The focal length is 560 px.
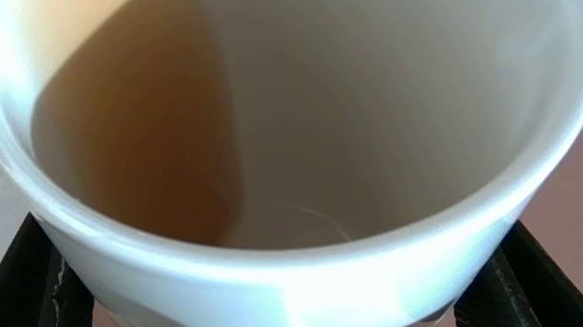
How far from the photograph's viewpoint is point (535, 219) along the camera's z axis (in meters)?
0.30

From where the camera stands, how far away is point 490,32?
0.281 ft

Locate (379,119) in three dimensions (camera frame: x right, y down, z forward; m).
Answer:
(0.017, -0.009, 0.115)

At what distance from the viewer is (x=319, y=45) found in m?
0.11

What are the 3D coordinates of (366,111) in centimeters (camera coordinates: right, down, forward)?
(1.5, -1.0, 11.6)

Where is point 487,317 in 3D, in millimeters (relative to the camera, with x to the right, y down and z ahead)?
(30, 24, 88)

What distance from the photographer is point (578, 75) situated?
0.218 ft

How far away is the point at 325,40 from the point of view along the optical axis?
108 mm

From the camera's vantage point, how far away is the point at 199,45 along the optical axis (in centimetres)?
10.8

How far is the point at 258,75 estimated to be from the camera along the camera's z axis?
0.12 metres

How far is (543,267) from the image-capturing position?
87 millimetres

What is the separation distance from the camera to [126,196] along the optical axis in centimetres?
11.2
